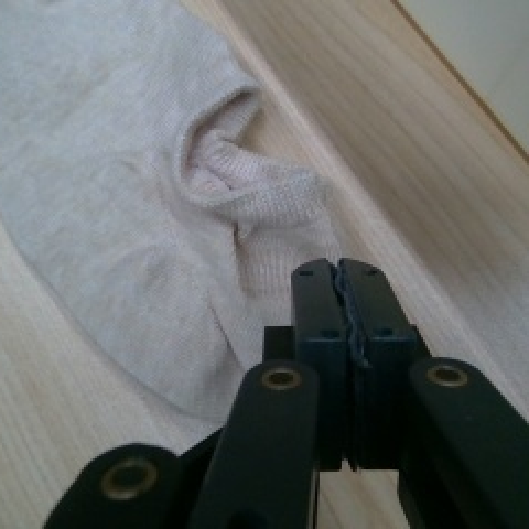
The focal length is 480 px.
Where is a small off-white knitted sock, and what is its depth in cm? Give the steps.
Position in the image: (93, 93)
Opposite edges: (14, 237), (248, 80)
Apparent span = sqrt((248 - 14)^2 + (237 - 80)^2) = 282 px
Real span ≈ 8.5 cm
Depth = focal length * real span / apparent span = 480 * 8.5 / 282 = 14.5 cm
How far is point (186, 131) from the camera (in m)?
0.136
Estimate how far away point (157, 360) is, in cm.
13.5
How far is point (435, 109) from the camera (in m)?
0.145
